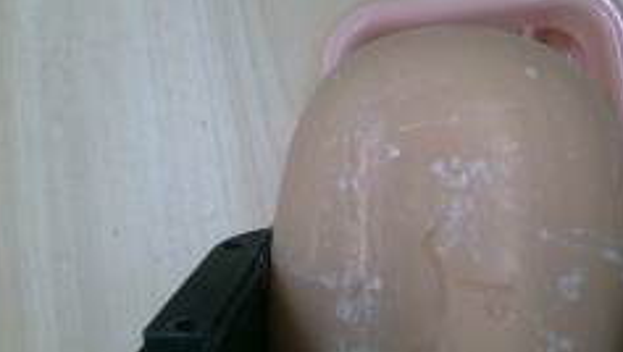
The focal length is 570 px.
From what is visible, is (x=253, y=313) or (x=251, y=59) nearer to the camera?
(x=253, y=313)

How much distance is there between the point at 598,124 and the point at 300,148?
0.141 feet

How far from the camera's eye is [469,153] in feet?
0.240

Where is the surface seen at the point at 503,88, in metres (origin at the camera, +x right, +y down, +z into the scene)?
(0.026, -0.012, 0.076)

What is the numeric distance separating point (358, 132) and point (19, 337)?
0.169 metres

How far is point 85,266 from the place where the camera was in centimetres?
19.8

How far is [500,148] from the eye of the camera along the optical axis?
7.3 cm

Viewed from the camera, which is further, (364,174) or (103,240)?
(103,240)

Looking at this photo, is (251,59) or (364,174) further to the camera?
(251,59)

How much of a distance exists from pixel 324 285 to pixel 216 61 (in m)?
0.136

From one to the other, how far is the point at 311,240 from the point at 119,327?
137 mm

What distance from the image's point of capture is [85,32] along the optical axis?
207 millimetres

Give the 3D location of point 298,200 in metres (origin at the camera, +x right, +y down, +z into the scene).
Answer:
(-0.002, 0.004, 0.081)

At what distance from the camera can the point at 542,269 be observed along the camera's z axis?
0.231 ft

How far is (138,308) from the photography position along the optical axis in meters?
0.193

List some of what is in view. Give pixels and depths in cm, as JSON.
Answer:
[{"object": "pink soap dish", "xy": [569, 19], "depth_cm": 14.9}]

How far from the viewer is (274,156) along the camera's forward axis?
19.1 cm

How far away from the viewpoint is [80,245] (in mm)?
199
